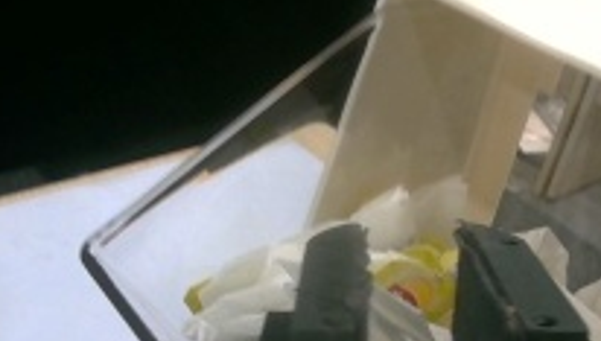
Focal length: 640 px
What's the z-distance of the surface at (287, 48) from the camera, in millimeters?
1565
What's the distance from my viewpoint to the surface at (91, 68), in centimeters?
135
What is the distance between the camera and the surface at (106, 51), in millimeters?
1343
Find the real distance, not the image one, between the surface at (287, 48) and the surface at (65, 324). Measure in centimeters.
125
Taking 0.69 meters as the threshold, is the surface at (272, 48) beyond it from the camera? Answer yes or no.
yes
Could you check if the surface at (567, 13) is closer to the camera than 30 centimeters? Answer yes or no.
yes
